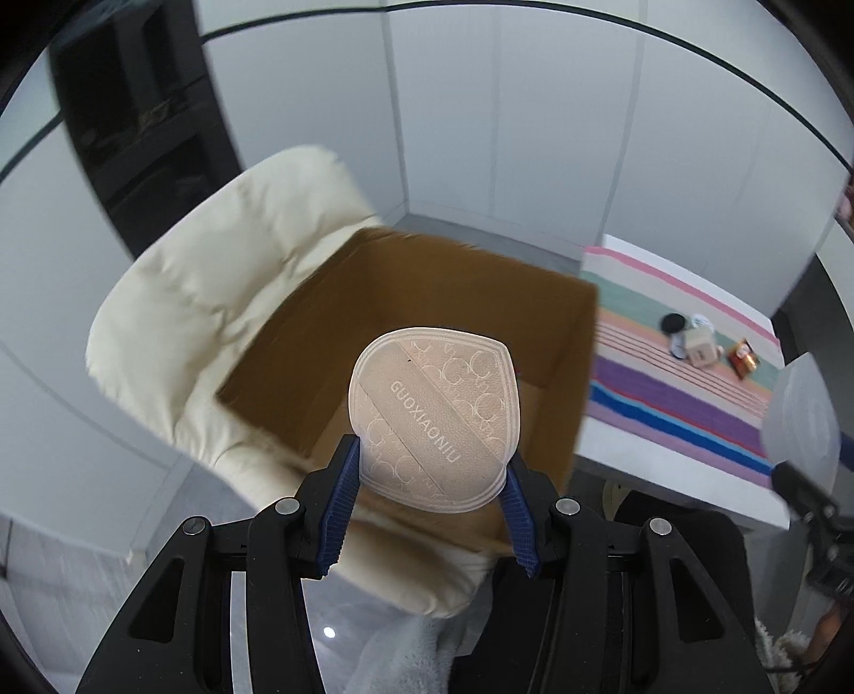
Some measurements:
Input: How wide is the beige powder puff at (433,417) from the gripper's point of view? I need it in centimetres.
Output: 6.0
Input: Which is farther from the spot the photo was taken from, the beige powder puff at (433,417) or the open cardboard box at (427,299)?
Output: open cardboard box
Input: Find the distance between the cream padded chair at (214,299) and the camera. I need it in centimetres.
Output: 38.5
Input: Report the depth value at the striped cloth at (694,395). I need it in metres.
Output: 0.411
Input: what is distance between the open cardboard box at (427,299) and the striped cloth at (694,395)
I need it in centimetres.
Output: 47.3
